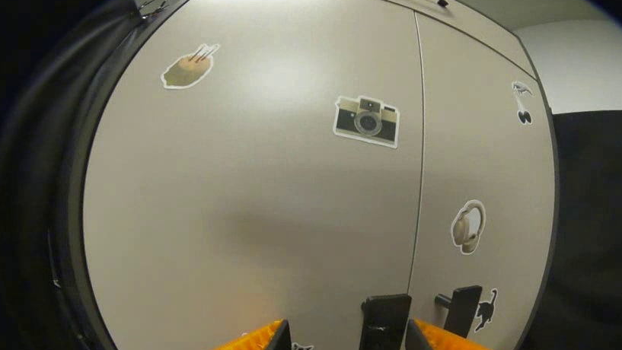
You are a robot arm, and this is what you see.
Prompt: Is the spot at pixel column 478, row 277 at a shallower depth than the spot at pixel column 166, row 164? Format: JSON
Response: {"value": false}

Prompt: Which lies at the greater depth: the spot at pixel column 306, row 224 or the spot at pixel column 518, row 111? Format: JSON
Response: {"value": "spot at pixel column 518, row 111"}

Prompt: Straight-line distance, the spot at pixel column 518, row 111 to the spot at pixel column 317, row 310? Give it in centimeters. Format: JSON
Response: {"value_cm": 33.0}

